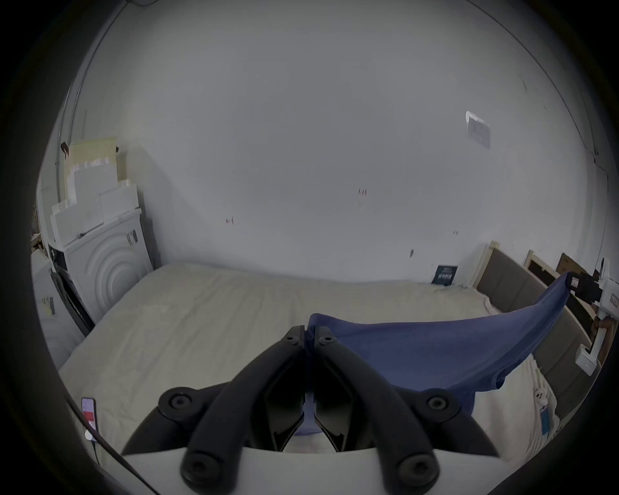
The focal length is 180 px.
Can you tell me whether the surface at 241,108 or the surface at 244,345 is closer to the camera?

the surface at 244,345

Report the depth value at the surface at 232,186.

about 80.7 cm

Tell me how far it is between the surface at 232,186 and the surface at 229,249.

about 34.4 cm

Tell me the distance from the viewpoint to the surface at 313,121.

about 67.1 cm

